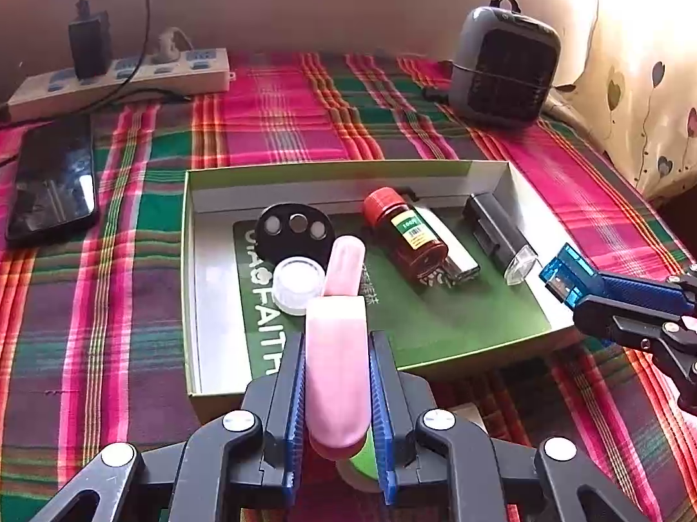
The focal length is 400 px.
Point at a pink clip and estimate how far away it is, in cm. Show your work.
Position in the image: (337, 371)
Edge pixels: (305, 348), (369, 348)
Size in pixels = 369 - 305 = 64 px
Actual size ≈ 1.8 cm
Depth = focal length * actual size / size in pixels = 400 * 1.8 / 64 = 11.2 cm
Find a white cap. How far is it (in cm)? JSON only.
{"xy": [298, 284], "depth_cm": 20.2}
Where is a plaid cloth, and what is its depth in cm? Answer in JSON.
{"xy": [11, 319], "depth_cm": 17.6}
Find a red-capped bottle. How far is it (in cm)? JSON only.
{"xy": [408, 236], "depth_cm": 22.3}
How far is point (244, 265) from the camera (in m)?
0.23
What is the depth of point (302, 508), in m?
0.14
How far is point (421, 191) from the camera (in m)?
0.29
